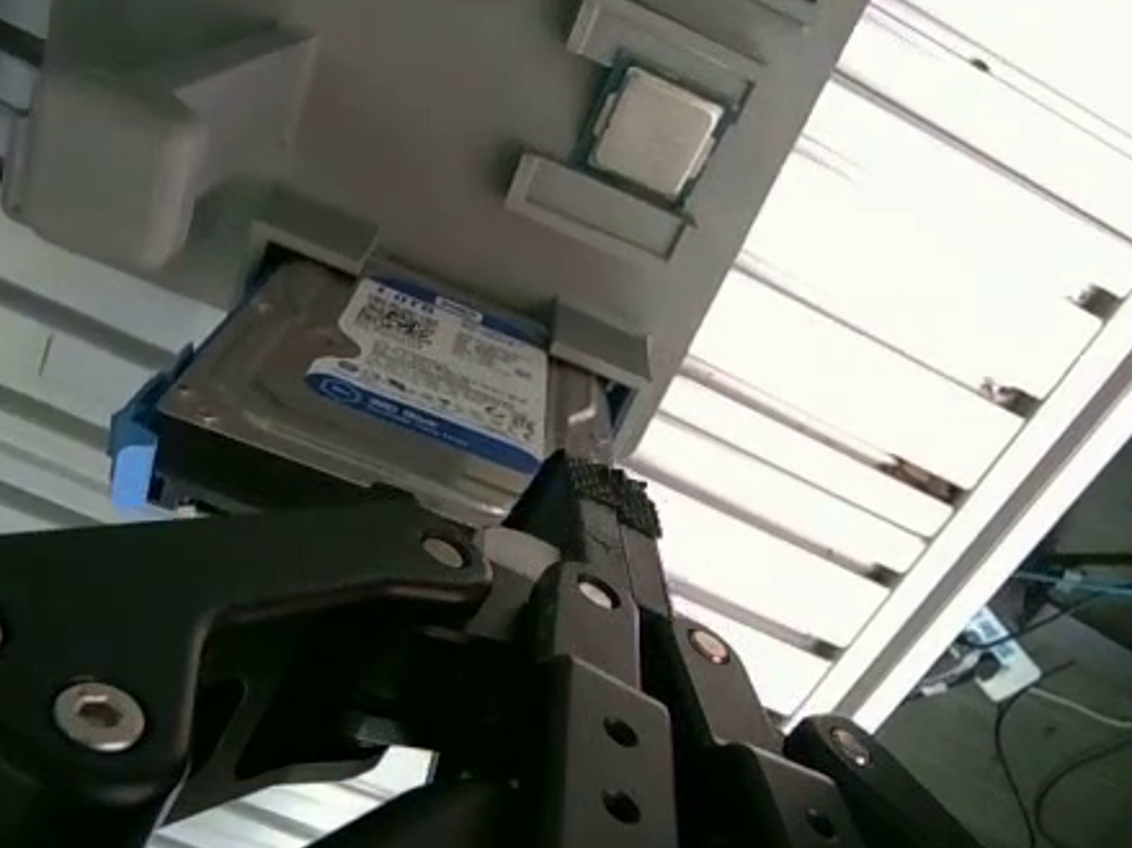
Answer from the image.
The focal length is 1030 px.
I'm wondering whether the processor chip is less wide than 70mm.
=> Yes
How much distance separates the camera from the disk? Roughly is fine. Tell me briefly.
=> It's about 254mm away.
